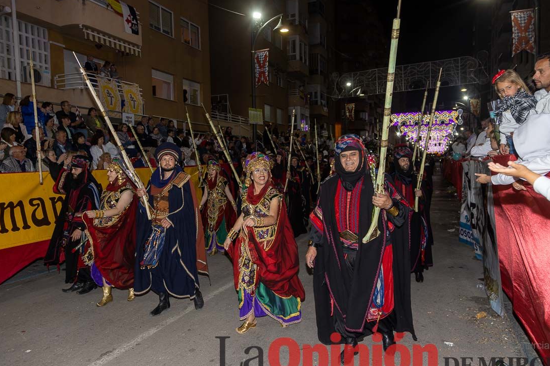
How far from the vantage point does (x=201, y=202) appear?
7100mm

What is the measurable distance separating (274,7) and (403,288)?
28.5m

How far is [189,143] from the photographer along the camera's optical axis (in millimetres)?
13791

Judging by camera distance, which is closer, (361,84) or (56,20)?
(56,20)

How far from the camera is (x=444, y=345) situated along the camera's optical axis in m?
3.75

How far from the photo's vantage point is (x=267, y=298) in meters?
4.26

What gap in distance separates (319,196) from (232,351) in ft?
5.79

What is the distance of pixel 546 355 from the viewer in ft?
9.08

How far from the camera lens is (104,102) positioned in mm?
12884

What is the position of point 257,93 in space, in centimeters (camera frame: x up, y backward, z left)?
(611, -2557, 120)

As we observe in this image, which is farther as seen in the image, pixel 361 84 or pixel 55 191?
pixel 361 84

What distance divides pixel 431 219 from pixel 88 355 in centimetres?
1007

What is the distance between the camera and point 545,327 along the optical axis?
277 centimetres

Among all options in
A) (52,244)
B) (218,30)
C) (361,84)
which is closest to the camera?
(52,244)

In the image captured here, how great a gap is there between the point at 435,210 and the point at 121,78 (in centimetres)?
1254

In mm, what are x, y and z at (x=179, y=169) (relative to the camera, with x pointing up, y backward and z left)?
(173, -4909, 1255)

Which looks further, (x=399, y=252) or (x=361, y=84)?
(x=361, y=84)

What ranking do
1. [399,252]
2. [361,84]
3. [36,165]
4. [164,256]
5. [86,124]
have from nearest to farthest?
1. [399,252]
2. [164,256]
3. [36,165]
4. [86,124]
5. [361,84]

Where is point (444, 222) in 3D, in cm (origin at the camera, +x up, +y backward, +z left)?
(-113, -1063, -477)

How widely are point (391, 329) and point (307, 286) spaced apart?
208cm

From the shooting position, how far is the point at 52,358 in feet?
11.8

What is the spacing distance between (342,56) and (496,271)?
2008 inches

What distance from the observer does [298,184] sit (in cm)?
957
